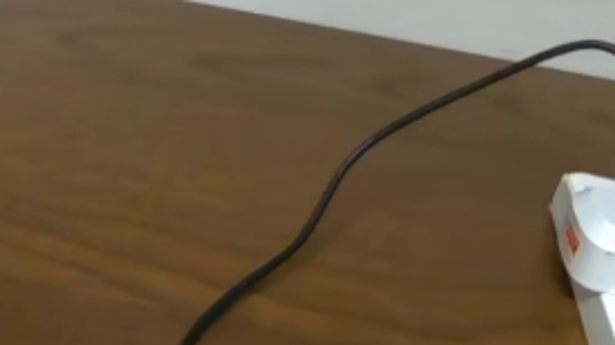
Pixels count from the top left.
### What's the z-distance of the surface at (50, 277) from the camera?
0.336 m.

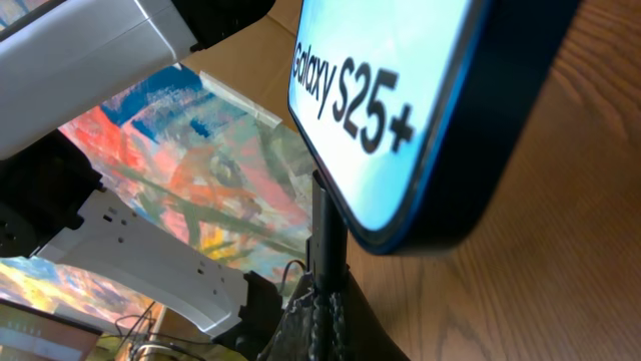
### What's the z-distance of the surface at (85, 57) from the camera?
0.183 m.

